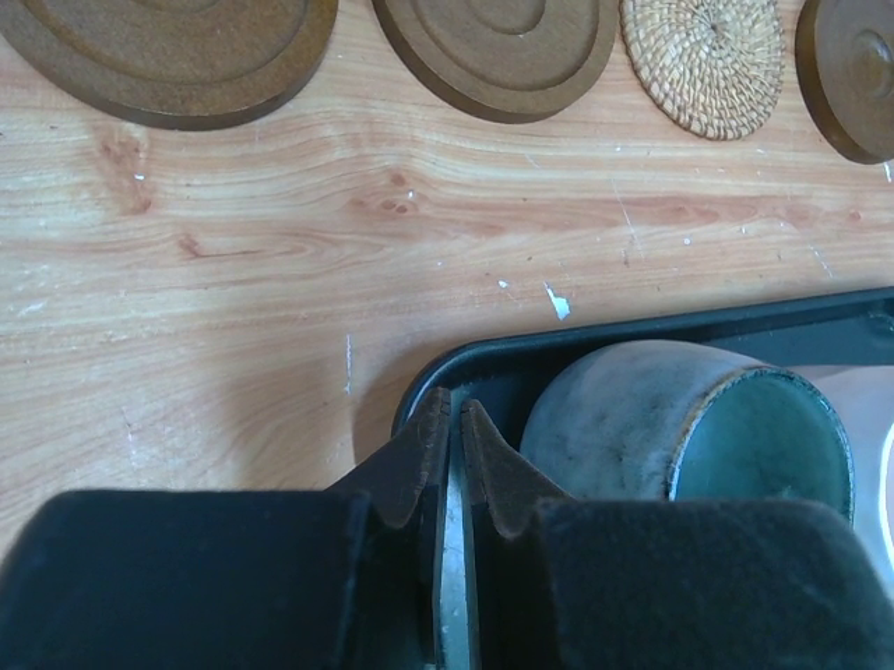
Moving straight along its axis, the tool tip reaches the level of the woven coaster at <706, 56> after 19.8 cm.
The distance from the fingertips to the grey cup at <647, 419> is 5.5 cm.
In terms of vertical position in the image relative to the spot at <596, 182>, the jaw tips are further down.
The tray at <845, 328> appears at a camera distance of 30.5 cm.
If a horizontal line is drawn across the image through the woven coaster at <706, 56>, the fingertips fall below it.
